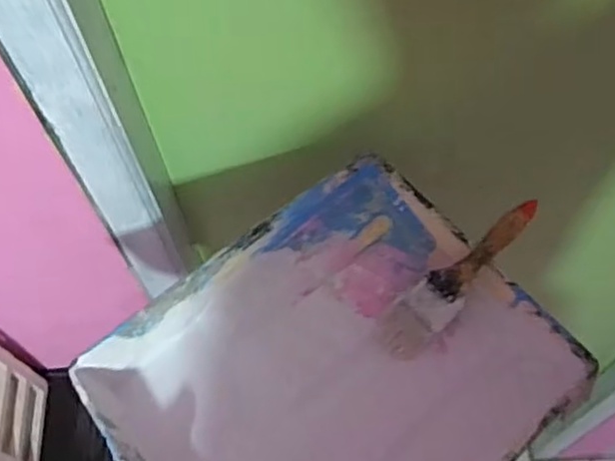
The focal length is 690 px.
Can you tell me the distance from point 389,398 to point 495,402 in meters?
0.089

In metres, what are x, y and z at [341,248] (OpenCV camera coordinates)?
(0.032, 0.017, 0.649)

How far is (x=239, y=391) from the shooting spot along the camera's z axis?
1.985 feet

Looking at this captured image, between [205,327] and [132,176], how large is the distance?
0.158 metres

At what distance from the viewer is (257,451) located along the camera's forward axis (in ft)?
1.924

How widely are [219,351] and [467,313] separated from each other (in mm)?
225

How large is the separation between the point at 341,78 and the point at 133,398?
1.219 ft

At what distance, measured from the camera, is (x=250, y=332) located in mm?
619

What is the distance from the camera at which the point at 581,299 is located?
4.758 feet

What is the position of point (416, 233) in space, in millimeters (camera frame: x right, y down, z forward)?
(103, 3, 650)

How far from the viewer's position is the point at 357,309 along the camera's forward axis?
0.632 metres

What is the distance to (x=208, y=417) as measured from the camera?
0.604 metres

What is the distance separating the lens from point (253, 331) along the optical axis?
0.619 meters

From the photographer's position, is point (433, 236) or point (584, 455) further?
point (584, 455)

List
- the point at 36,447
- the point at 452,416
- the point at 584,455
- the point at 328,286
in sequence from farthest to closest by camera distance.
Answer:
the point at 584,455
the point at 36,447
the point at 328,286
the point at 452,416

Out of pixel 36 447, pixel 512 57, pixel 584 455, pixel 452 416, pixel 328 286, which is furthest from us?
pixel 584 455

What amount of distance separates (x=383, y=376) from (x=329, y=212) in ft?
0.552

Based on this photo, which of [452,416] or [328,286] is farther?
[328,286]

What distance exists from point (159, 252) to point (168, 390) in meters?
0.211

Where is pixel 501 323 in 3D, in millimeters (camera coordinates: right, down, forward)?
(172, 83, 607)

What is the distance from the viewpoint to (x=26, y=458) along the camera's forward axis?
1.023 metres

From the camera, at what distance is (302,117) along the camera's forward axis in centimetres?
75.5
